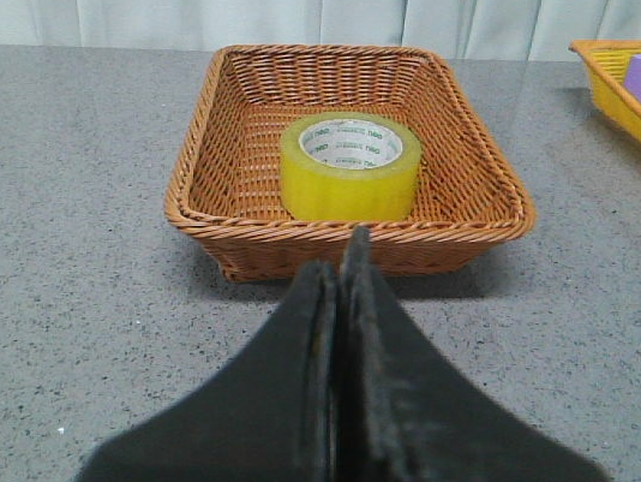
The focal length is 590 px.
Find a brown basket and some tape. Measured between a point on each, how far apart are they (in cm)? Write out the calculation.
Brown basket: at (472, 207), depth ≈ 45.6 cm
Tape: at (355, 180), depth ≈ 42.2 cm
Offset in the image plane ≈ 9.3 cm
Depth offset = 45.6 - 42.2 = 3.4 cm
Total distance = sqrt(offset in the image plane^2 + depth offset^2) = sqrt(9.3^2 + 3.4^2) = 9.9 cm
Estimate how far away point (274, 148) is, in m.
0.565
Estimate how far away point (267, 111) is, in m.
0.641
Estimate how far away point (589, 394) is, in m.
0.347
